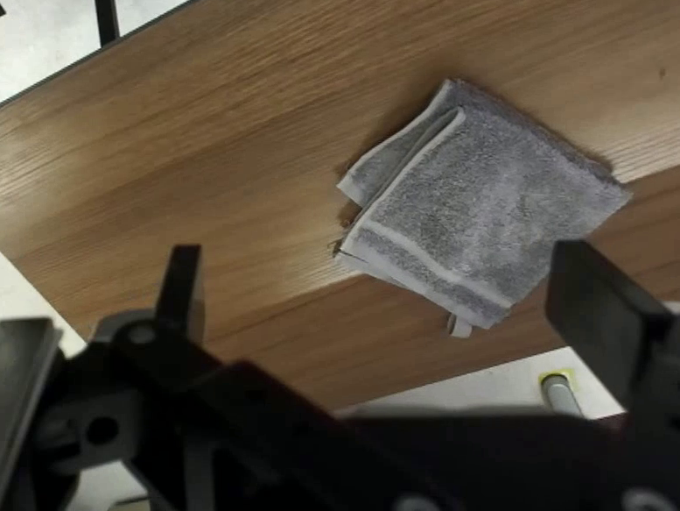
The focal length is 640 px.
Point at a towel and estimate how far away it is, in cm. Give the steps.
Pixel: (479, 189)
Edge pixels: (387, 280), (546, 130)
Size in the image = √((546 − 387)² + (280 − 130)²) = 219 px
Real size ≈ 18.5 cm
Depth = focal length × real size ÷ size in the image = 640 × 18.5 ÷ 219 = 54.1 cm
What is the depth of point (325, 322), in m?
0.635
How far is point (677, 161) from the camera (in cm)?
49.8
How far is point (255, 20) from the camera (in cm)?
46.4
